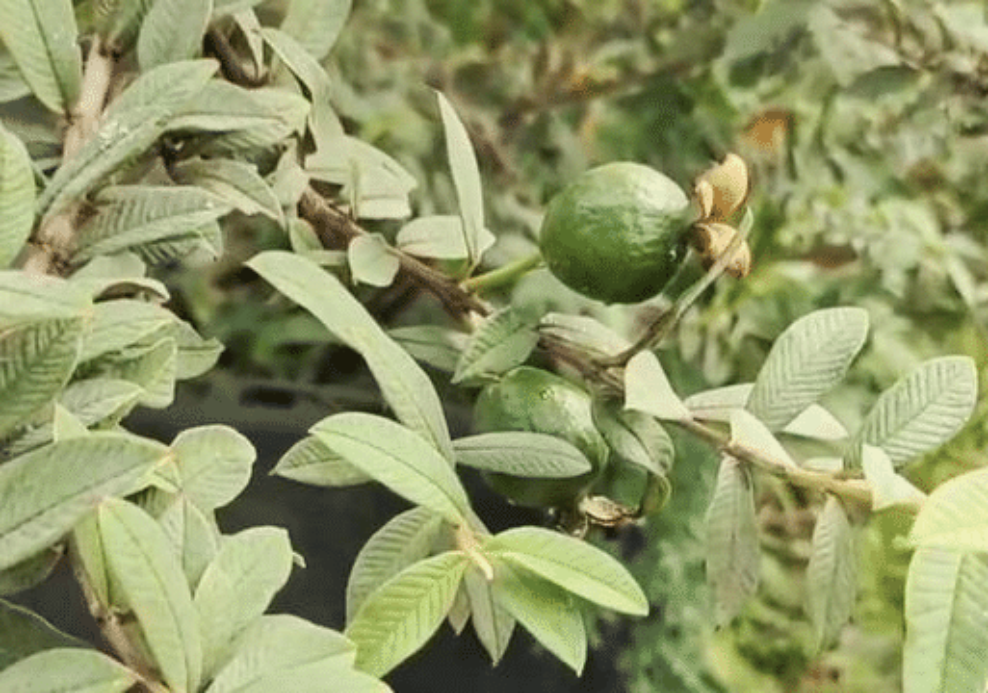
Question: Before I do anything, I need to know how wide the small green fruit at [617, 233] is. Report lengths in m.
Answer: Best guess: 0.029 metres.

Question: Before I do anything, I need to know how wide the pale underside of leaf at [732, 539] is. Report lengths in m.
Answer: Best guess: 0.010 metres.

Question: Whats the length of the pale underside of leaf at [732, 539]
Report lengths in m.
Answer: I'd say 0.032 metres.

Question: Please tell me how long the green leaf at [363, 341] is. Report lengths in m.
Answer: 0.052 metres.

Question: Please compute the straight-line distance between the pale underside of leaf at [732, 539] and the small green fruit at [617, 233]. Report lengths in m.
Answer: Best guess: 0.067 metres.

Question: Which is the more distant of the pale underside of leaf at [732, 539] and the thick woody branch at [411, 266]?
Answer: The thick woody branch, by depth.

